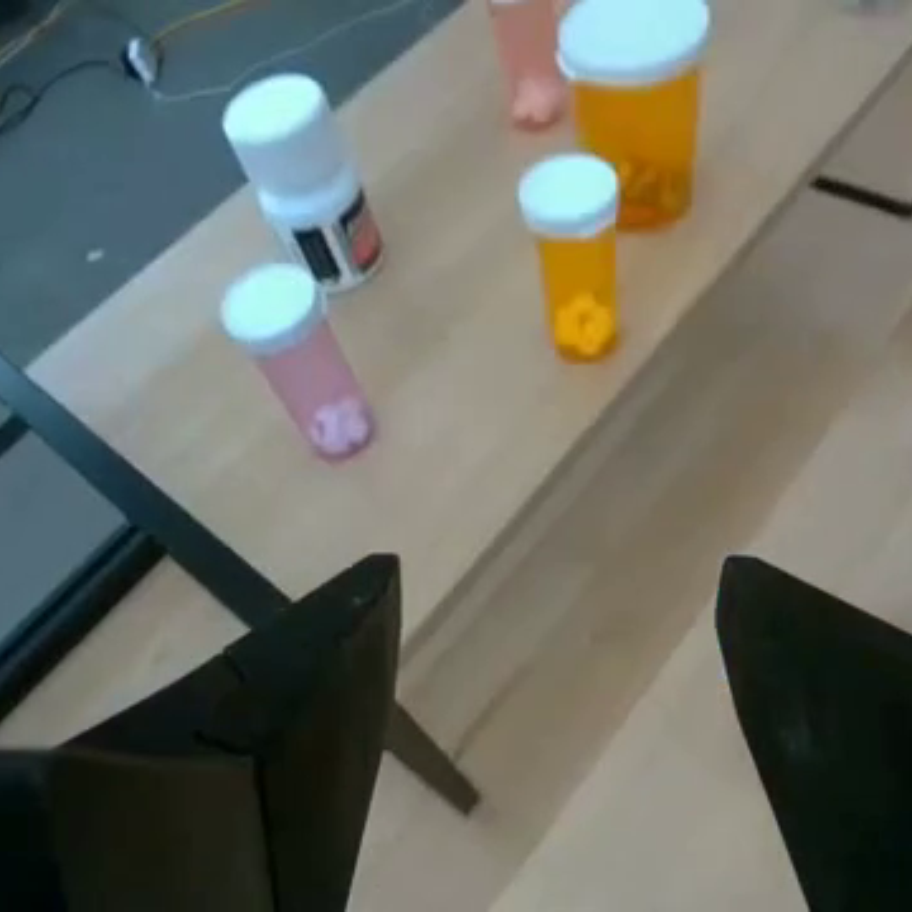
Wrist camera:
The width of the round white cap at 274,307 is 1.0 in.
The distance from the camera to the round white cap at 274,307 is 8.7 in.
